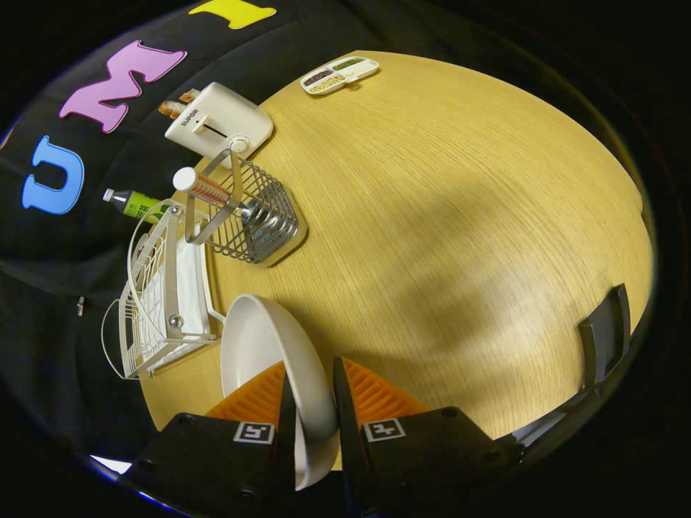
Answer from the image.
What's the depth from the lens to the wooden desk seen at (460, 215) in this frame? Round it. It's about 6 in away.
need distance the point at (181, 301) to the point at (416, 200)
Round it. Around 15 in.
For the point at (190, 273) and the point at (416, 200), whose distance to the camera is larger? The point at (190, 273) lies farther out.
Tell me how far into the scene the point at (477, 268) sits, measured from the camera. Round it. I'd say 6 in.
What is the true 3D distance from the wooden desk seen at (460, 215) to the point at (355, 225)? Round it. Somewhere around 4 in.
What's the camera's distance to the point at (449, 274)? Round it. Depth: 6 in.
